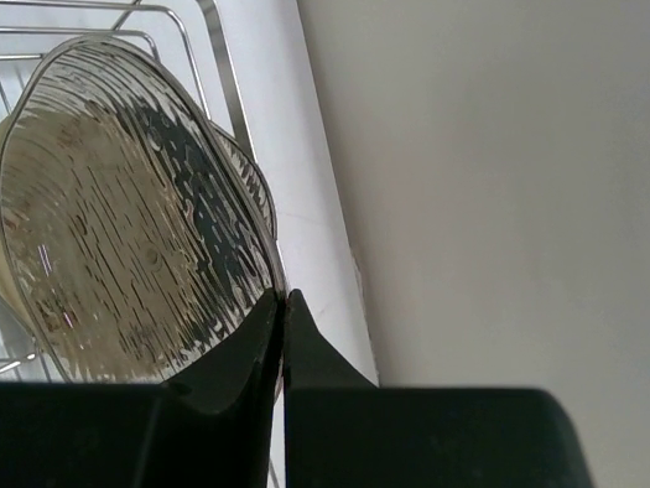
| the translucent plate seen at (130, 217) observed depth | 17 cm |
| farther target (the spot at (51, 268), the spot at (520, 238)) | the spot at (520, 238) |
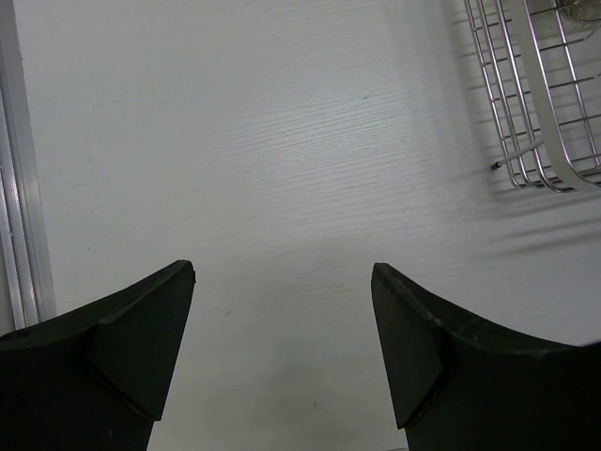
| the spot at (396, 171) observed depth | 31 cm |
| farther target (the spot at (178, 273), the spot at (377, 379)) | the spot at (377, 379) |
